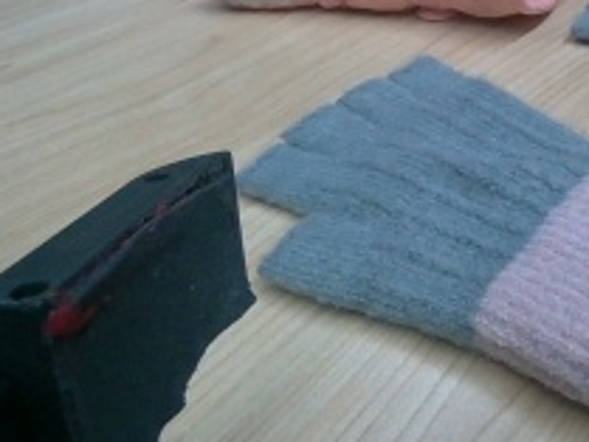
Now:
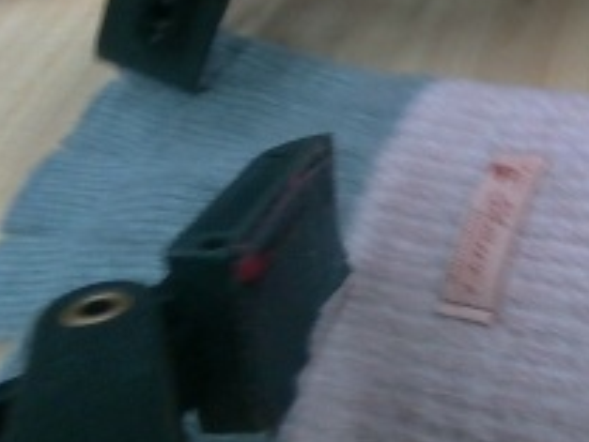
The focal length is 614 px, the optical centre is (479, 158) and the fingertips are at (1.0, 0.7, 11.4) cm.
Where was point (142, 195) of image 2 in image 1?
[387, 151]
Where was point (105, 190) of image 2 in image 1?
[362, 139]
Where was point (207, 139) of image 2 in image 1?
[440, 131]
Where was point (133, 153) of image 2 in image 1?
[385, 125]
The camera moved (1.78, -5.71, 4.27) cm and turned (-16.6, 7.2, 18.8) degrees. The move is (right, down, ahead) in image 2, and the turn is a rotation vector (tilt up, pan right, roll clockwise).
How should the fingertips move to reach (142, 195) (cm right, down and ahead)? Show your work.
In image 1: (387, 151)
Lens distortion: small
With the camera's turn undone = (387, 151) rotated by (16.6, -7.2, -18.8) degrees = (274, 14)
Parallax in y = 14 − 195 = -181 px
Pixels from centre = 14 − 158 = -144 px
Depth = (focal length × move down − pixels from centre × move ahead) / parallax = (614 × (-5.71) − (-144) × 4.27) / (-181) = (-3505.94 − (-614.88)) / (-181) = -2891.06 / (-181) = 16.0 cm
Right of the camera = (x − centre x) × depth / focal length = (142 − 479) × 16.0 / 614 = -8.8 cm
Down from the camera = (y − centre y) × depth / focal length = (195 − 158) × 16.0 / 614 = 1.0 cm
Offset = (right, down, depth) − fingertips = (-8.8, 1.0, 16.0) − (1.0, 0.7, 11.4) = (-9.8, 0.3, 4.6) cm
Between the fingers? no
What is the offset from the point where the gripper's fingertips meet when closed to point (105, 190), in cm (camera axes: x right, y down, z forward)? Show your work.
In image 1: (362, 139)
Lens distortion: small
With the camera's turn undone = (362, 139) rotated by (16.6, -7.2, -18.8) degrees = (243, 10)
Parallax in y = 10 − 190 = -180 px
Pixels from centre = 10 − 158 = -148 px
Depth = (focal length × move down − pixels from centre × move ahead) / parallax = (614 × (-5.71) − (-148) × 4.27) / (-180) = (-3505.94 − (-631.96)) / (-180) = -2873.98 / (-180) = 16.0 cm
Right of the camera = (x − centre x) × depth / focal length = (105 − 479) × 16.0 / 614 = -9.7 cm
Down from the camera = (y − centre y) × depth / focal length = (190 − 158) × 16.0 / 614 = 0.8 cm
Offset = (right, down, depth) − fingertips = (-9.7, 0.8, 16.0) − (1.0, 0.7, 11.4) = (-10.7, 0.1, 4.6) cm
Between the fingers? no
